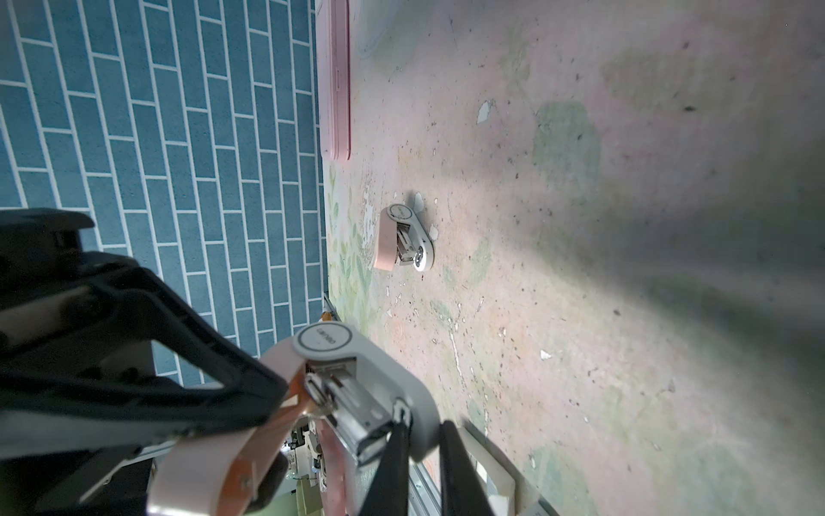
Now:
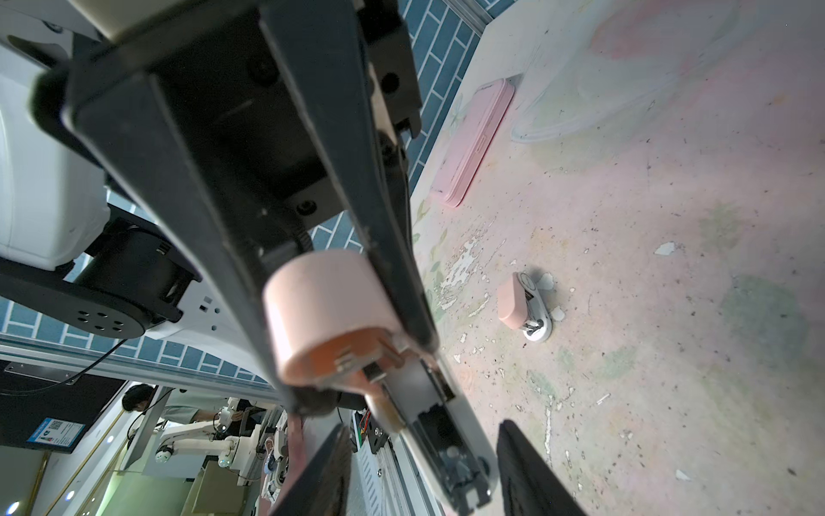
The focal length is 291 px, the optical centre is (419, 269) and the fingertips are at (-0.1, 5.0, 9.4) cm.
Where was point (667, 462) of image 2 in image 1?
[533, 346]
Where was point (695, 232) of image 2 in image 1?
[498, 78]
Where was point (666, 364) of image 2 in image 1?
[511, 244]
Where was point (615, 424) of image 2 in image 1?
[493, 325]
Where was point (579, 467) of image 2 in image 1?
[481, 379]
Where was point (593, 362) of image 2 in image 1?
[465, 269]
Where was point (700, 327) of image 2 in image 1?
[524, 188]
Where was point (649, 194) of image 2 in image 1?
[458, 54]
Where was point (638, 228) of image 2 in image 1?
[461, 102]
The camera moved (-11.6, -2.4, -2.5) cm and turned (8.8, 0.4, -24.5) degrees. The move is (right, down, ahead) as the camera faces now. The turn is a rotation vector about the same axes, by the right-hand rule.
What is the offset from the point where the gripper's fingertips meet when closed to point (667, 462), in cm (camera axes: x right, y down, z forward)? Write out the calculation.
Match in image 1: (533, 346)
Lens distortion: small
Corrected for the turn = (533, 346) rotated by (-8.8, -0.4, 24.5) degrees = (484, 438)
Disparity in x = 484 - 667 = -183 px
Pixels from centre = 484 - 419 = 65 px
Depth = (focal length * move right - pixels from centre * move ahead) / disparity = (291 * (-11.6) - 65 * (-2.5)) / (-183) = (-3375.6 - (-162.5)) / (-183) = -3213.1 / (-183) = 17.6 cm
Right of the camera ~ 15.1 cm
Down from the camera ~ 11.0 cm
From the fingertips = (right, down, depth) - fingertips = (15.1, 11.0, 17.6) - (-0.1, 5.0, 9.4) = (15.2, 6.0, 8.2) cm
If I closed now, would that point be between the fingertips? no
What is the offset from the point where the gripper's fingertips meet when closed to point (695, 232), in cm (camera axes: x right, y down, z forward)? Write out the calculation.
Match in image 1: (498, 78)
Lens distortion: small
Corrected for the turn = (498, 78) rotated by (-8.8, -0.4, 24.5) degrees = (548, 180)
Disparity in x = 548 - 695 = -147 px
Pixels from centre = 548 - 419 = 129 px
Depth = (focal length * move right - pixels from centre * move ahead) / disparity = (291 * (-11.6) - 129 * (-2.5)) / (-147) = (-3375.6 - (-322.5)) / (-147) = -3053.1 / (-147) = 20.8 cm
Right of the camera = (x - centre x) * depth / focal length = (695 - 419) * 20.8 / 291 = 19.7 cm
Down from the camera = (y - centre y) * depth / focal length = (232 - 269) * 20.8 / 291 = -2.6 cm
From the fingertips = (right, down, depth) - fingertips = (19.7, -2.6, 20.8) - (-0.1, 5.0, 9.4) = (19.8, -7.6, 11.4) cm
If I closed now, would that point be between the fingertips? no
